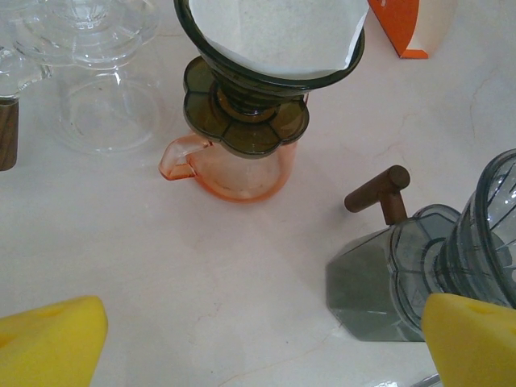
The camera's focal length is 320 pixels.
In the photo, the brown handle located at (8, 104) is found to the left of the gripper.
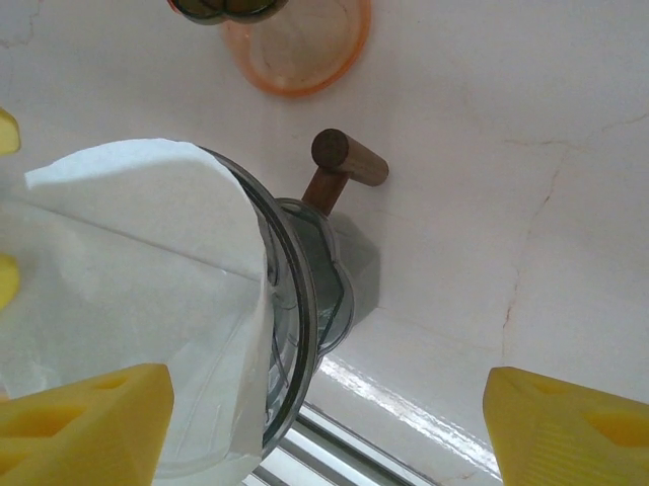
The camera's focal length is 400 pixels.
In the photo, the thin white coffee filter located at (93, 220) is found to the left of the gripper.
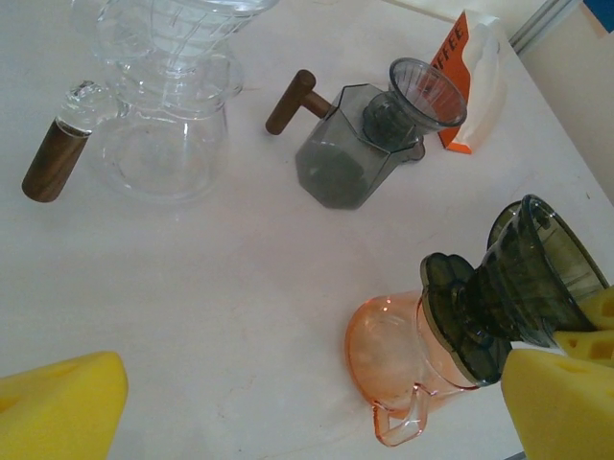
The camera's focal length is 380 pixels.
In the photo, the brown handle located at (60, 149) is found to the left of the gripper.
